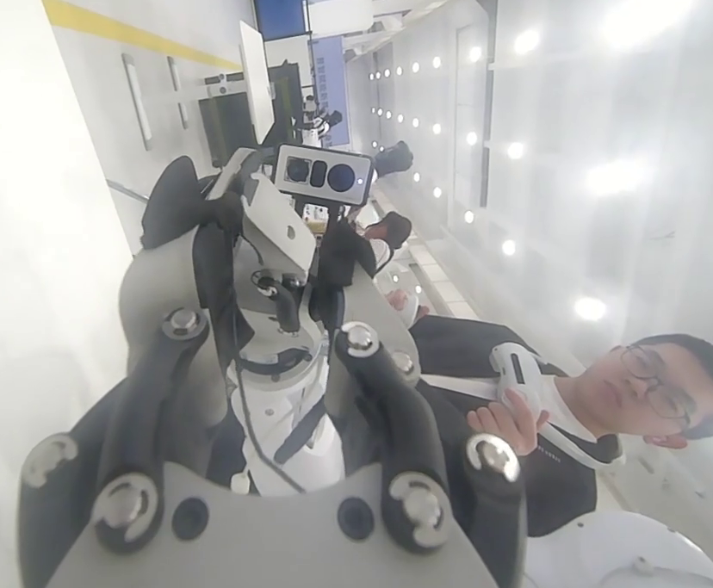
Please tell me whether pixel (417, 18) or pixel (579, 232) is farther from the camera.
pixel (417, 18)

Depth estimate for pixel (108, 47), please. I need it in m. Just the number.
1.57

Report the depth value at pixel (499, 199). I need it in m. Just the number.
6.15

between pixel (608, 1) and pixel (530, 130) which is further from camera
pixel (530, 130)

Give me the range from the camera to pixel (438, 90). I need it in m. Just the number.
6.58

What is the true 3D distance from pixel (579, 232) to pixel (530, 130) (m)? Just the number.
1.50

